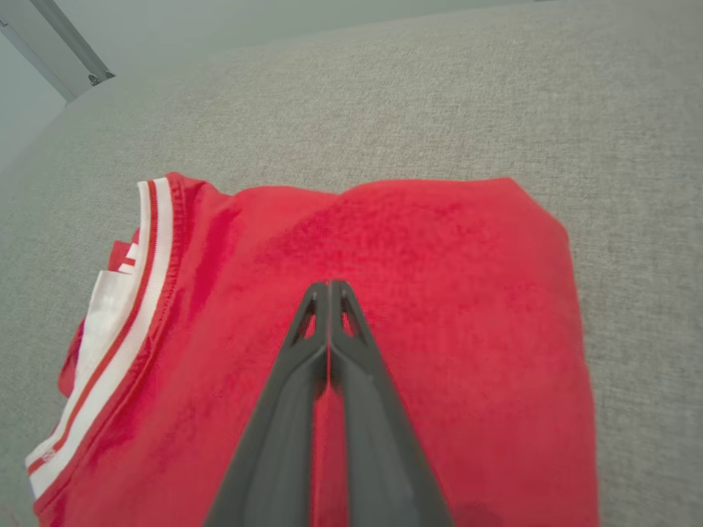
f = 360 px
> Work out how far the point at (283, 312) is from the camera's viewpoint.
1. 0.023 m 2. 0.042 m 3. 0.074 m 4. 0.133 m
4.
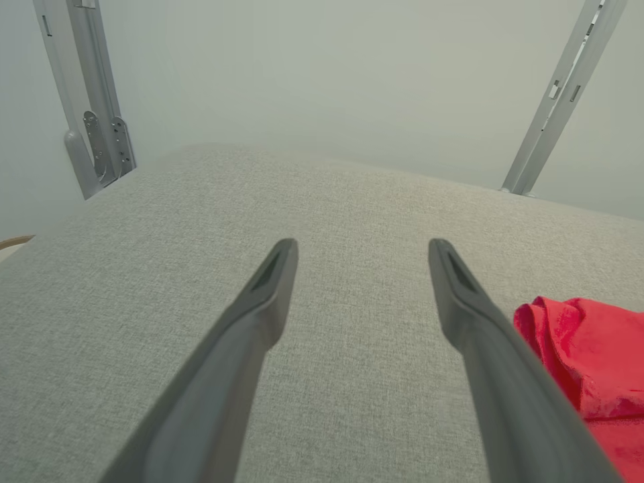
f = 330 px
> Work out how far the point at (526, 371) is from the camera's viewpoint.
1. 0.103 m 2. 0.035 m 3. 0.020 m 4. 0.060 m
4.
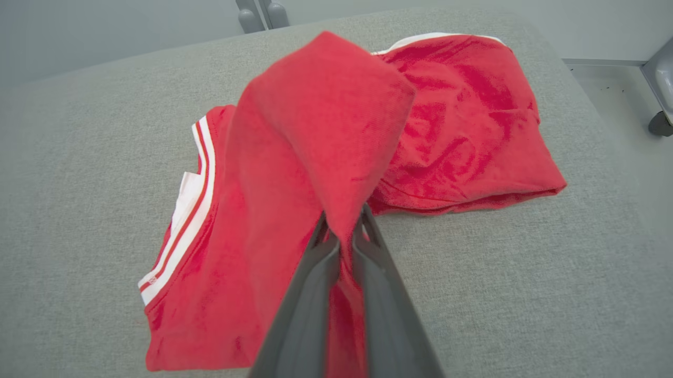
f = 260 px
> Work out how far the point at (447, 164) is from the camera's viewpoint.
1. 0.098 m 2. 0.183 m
2.
